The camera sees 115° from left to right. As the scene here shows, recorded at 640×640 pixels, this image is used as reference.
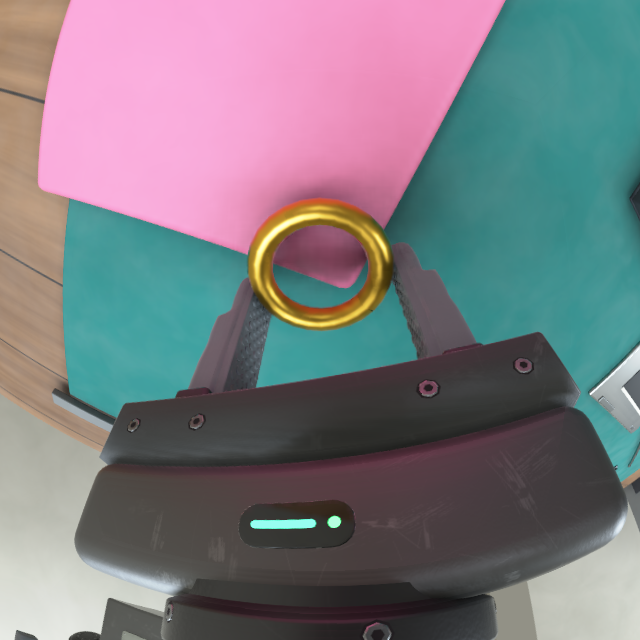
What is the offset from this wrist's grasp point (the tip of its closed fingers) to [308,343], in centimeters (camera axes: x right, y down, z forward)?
(-1.1, 3.6, 5.5)

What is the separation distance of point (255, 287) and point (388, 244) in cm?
5.7

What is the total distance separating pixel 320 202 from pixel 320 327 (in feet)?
0.184

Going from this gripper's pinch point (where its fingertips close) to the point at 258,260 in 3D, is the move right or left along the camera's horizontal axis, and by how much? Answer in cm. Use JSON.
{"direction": "left", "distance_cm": 2.8}

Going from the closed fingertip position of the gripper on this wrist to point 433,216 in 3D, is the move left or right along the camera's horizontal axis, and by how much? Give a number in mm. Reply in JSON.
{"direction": "right", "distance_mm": 56}

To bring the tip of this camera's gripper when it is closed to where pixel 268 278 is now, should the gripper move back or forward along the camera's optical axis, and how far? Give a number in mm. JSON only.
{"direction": "back", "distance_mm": 22}

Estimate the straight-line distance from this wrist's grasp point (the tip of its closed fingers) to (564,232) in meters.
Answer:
0.151

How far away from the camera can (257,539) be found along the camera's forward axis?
41 mm

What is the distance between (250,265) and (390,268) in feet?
0.185

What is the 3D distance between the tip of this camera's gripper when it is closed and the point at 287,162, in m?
0.057

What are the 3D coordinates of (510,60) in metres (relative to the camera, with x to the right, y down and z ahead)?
(0.092, -0.126, 0.099)

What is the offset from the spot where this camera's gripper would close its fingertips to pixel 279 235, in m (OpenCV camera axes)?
(-0.019, -0.011, -0.034)

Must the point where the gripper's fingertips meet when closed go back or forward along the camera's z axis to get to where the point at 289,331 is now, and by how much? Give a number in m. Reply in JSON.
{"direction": "forward", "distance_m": 0.049}

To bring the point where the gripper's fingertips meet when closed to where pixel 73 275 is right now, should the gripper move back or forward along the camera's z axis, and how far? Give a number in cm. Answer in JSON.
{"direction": "forward", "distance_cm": 2.2}

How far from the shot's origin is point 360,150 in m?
0.122

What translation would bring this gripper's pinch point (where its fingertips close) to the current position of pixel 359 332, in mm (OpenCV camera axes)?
(21, 28, 49)

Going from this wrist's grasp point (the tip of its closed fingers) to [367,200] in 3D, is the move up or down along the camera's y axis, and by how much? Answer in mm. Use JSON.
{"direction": "up", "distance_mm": 33}

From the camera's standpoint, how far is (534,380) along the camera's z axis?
0.051 metres

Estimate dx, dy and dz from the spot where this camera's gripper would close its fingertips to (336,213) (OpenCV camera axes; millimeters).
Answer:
(3, -18, -40)

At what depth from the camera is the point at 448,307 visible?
0.095 m
